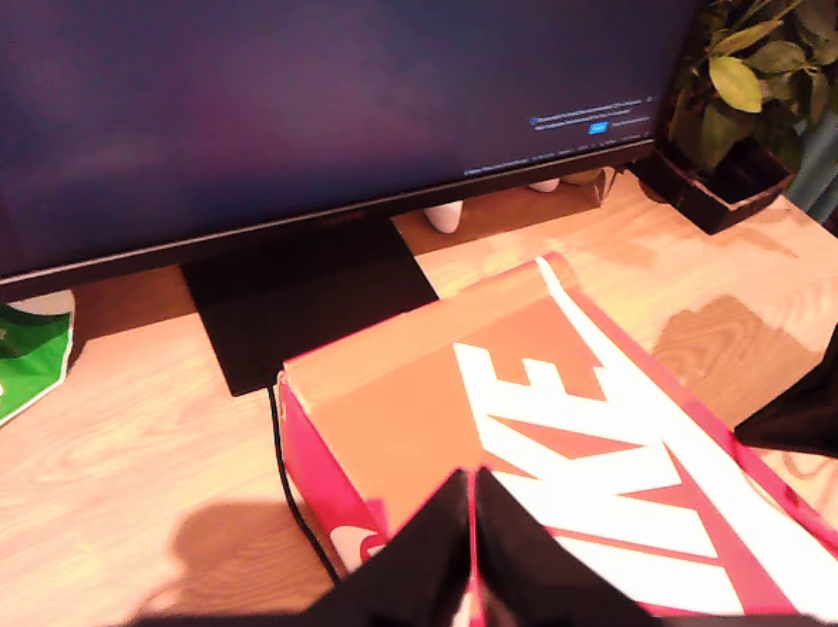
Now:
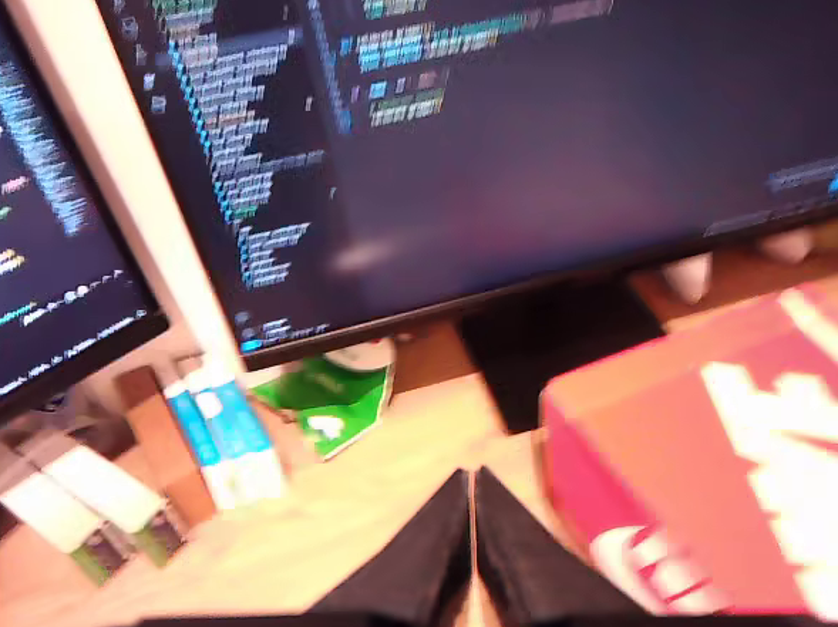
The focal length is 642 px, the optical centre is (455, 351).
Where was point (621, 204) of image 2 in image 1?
[372, 141]
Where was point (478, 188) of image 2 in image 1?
[182, 107]
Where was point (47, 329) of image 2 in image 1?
out of view
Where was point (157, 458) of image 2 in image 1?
out of view
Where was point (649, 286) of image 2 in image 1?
[404, 217]
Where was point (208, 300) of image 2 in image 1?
out of view
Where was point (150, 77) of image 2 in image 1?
out of view
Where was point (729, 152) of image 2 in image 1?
[493, 94]
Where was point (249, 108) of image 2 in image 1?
out of view
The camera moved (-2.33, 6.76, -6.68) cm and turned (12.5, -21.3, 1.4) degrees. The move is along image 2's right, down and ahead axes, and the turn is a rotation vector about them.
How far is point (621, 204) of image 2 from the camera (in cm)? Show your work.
In image 1: (372, 141)
Lens distortion: small
With the camera's turn undone = (372, 141) rotated by (-12.5, 21.3, -1.4) degrees = (610, 286)
Shift in y = 286 - 204 = 82 px
Pixels from centre = 286 - 351 = -65 px
Depth = (focal length · move down - pixels from centre · move ahead) / shift = (642 · 6.76 - (-65) · (-6.68)) / 82 = (4339.92 - 434.2) / 82 = 3905.72 / 82 = 47.6 cm
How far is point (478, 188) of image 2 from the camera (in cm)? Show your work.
In image 1: (182, 107)
Lens distortion: small
With the camera's turn undone = (182, 107) rotated by (-12.5, 21.3, -1.4) degrees = (440, 274)
Shift in y = 274 - 188 = 86 px
Pixels from centre = 274 - 351 = -77 px
Depth = (focal length · move down - pixels from centre · move ahead) / shift = (642 · 6.76 - (-77) · (-6.68)) / 86 = (4339.92 - 514.36) / 86 = 3825.56 / 86 = 44.5 cm
